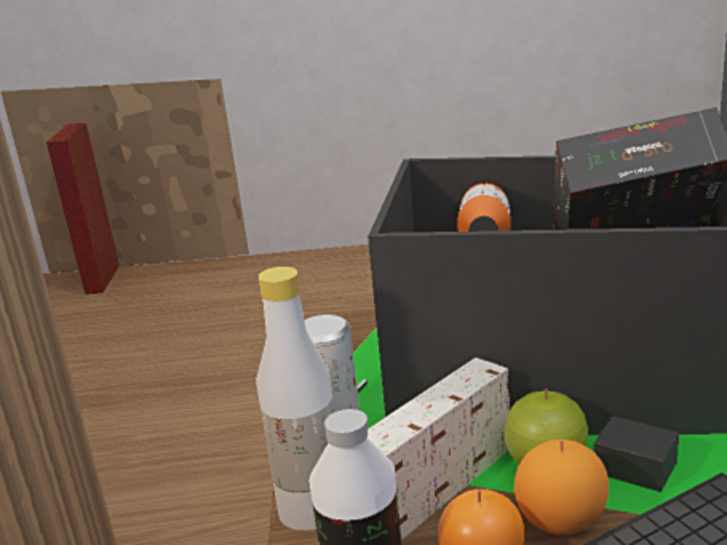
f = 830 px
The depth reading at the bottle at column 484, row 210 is 832 millimeters.
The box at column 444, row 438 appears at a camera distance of 722 millimeters.
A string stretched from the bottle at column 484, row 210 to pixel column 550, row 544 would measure 331 millimeters.
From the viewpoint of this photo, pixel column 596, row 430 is 810 millimeters away.
